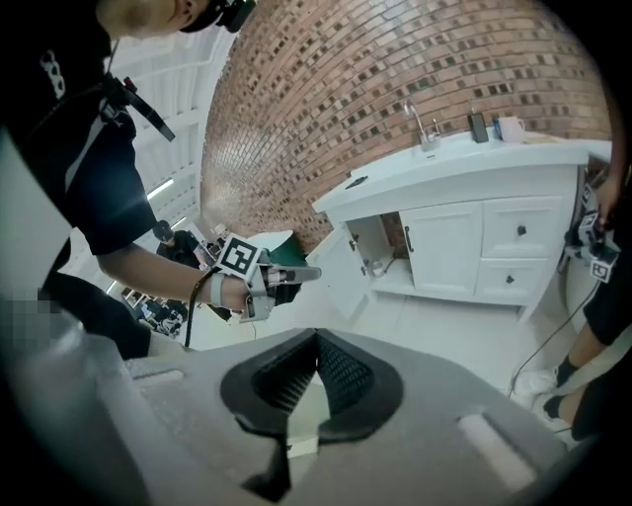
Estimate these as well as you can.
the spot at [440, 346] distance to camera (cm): 55.7
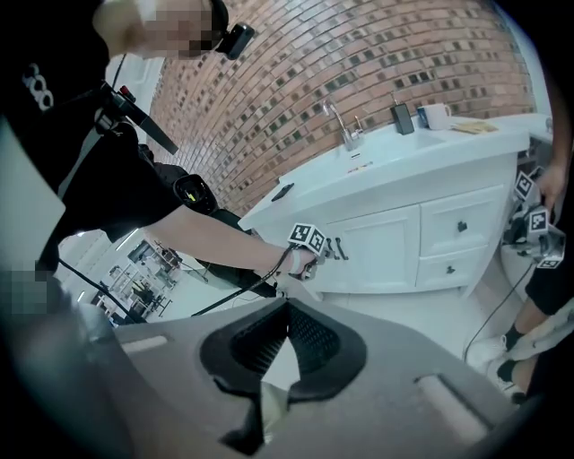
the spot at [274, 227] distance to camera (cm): 56.1
